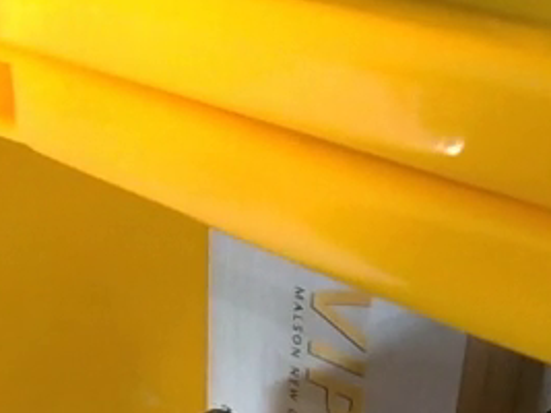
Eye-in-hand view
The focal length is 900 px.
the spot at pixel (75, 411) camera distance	0.156 m
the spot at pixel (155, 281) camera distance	0.159 m
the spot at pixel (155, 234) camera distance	0.156 m
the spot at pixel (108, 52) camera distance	0.102 m
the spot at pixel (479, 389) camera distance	0.131 m
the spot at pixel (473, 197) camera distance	0.077 m
